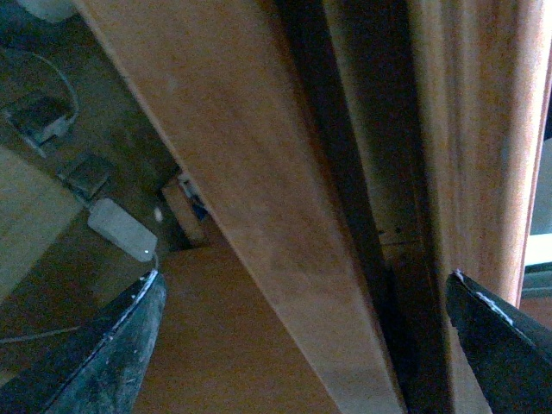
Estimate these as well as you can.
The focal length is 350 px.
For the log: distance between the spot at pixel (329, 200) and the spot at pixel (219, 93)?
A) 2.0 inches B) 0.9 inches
A
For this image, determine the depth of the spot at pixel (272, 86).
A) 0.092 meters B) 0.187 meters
A
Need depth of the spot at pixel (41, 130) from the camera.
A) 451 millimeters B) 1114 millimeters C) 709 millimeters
C
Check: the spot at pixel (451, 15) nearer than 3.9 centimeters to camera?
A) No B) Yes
A
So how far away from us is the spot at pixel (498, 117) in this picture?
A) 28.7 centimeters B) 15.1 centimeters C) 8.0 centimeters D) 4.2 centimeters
C
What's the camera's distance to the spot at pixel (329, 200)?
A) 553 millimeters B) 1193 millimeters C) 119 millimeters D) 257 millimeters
C
